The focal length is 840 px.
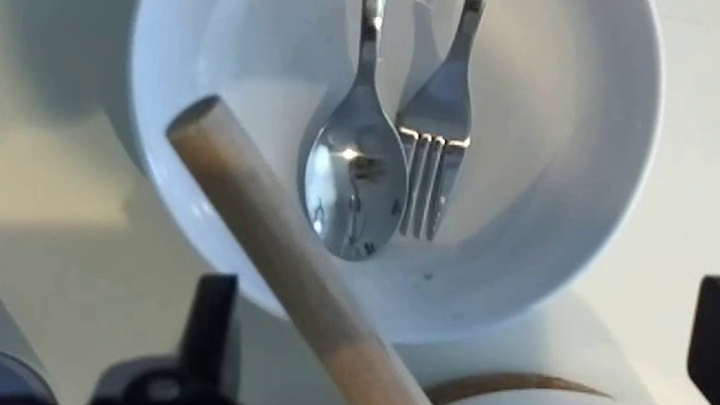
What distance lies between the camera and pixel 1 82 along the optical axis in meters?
0.307

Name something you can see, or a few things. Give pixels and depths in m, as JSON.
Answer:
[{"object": "spoon", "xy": [355, 192], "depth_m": 0.307}, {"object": "wooden handle", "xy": [314, 303], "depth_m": 0.159}, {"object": "white bowl", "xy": [563, 72], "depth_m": 0.319}]

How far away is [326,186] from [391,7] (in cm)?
7.3

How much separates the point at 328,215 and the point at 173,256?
62 mm

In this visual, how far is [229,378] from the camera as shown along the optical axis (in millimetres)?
135

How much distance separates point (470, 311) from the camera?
0.955ft

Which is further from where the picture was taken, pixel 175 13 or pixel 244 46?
pixel 244 46

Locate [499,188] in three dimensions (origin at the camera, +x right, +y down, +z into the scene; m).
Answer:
(0.053, -0.005, 0.326)

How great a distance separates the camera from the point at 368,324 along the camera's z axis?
0.168 m

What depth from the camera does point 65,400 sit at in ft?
1.018

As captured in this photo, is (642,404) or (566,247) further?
(642,404)

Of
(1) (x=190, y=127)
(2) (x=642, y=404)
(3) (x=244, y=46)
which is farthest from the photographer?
(2) (x=642, y=404)

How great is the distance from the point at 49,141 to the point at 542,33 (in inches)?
7.42

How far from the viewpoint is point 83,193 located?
0.312 meters

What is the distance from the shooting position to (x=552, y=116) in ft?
1.058

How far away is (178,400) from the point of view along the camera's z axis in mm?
111

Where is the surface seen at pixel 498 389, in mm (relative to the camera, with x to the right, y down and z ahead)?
(53, 72, 326)

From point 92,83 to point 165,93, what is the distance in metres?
0.053
